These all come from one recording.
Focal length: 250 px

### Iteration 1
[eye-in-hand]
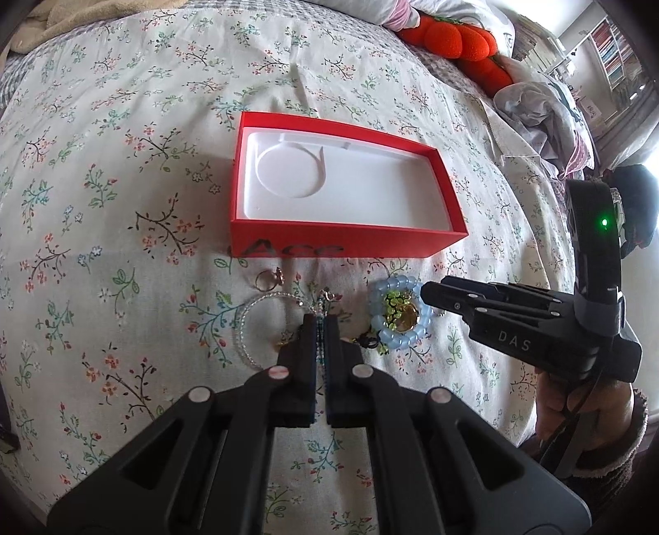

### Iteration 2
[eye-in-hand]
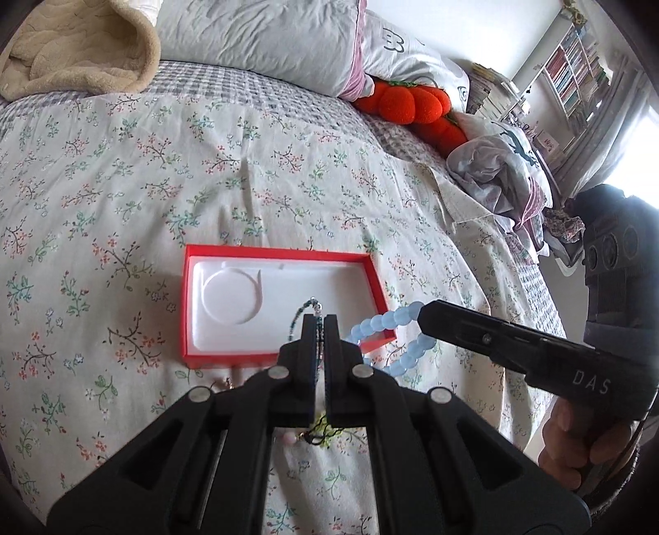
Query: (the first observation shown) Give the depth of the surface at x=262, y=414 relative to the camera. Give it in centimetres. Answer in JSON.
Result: {"answer_cm": 6.1}
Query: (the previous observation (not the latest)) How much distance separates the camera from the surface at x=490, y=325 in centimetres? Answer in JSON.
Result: {"answer_cm": 10.9}

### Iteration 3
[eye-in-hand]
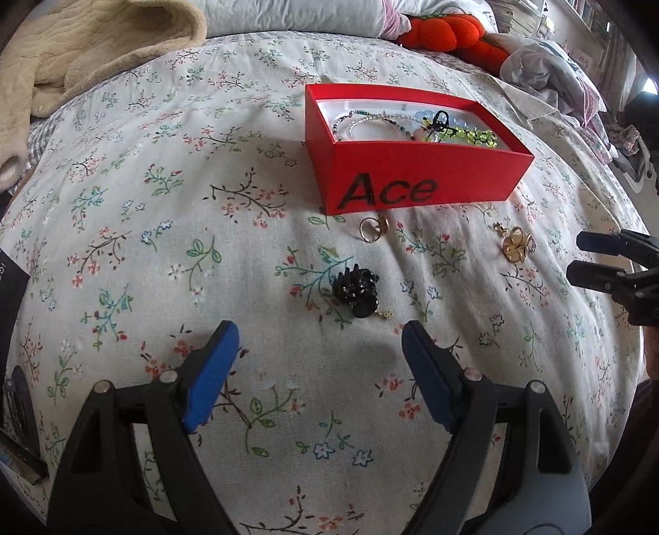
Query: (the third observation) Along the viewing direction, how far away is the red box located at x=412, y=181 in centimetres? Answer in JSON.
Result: {"answer_cm": 15.0}
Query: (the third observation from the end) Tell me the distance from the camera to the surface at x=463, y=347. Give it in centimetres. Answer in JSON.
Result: {"answer_cm": 21.3}
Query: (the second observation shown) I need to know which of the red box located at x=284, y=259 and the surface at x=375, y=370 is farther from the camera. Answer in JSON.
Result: {"answer": "red box located at x=284, y=259"}
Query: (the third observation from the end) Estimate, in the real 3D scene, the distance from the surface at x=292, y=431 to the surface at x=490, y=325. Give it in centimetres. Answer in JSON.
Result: {"answer_cm": 14.0}
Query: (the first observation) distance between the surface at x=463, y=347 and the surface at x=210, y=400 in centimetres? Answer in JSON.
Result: {"answer_cm": 23.7}
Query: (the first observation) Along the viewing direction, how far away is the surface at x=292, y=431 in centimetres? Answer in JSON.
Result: {"answer_cm": 14.2}
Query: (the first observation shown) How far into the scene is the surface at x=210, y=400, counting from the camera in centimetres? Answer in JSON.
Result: {"answer_cm": 6.5}
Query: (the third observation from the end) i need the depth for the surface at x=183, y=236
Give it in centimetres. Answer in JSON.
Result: {"answer_cm": 16.4}
